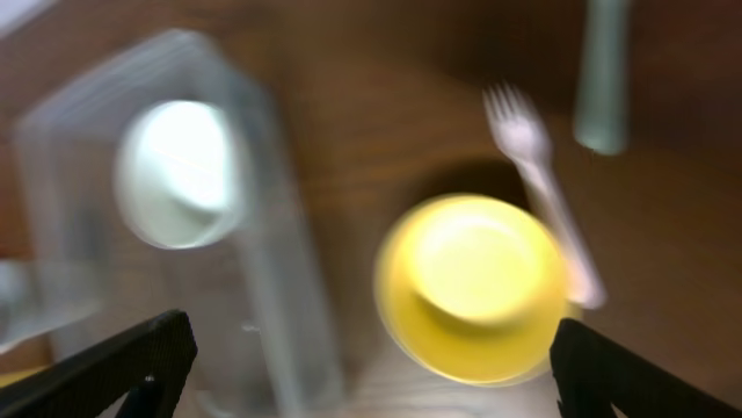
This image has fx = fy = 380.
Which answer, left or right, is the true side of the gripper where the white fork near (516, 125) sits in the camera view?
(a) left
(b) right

(b) right

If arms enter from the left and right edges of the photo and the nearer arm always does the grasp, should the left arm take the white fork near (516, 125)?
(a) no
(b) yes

(a) no

